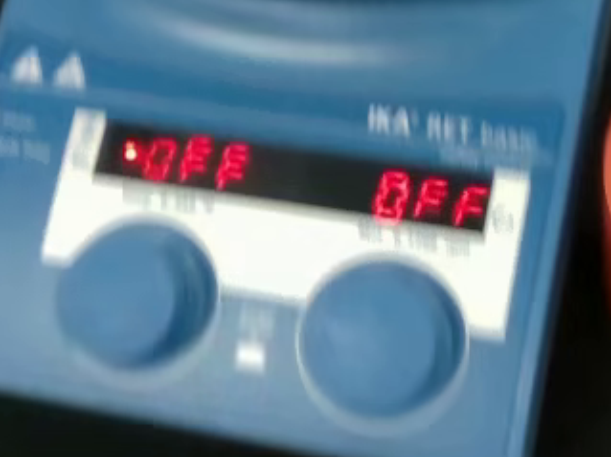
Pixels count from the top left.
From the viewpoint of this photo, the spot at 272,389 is 11.3 in away.
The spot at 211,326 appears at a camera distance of 11.5 in.
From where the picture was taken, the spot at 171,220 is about 11.8 in away.
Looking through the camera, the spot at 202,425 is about 11.5 in away.
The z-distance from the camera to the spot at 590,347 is 12.0 in.
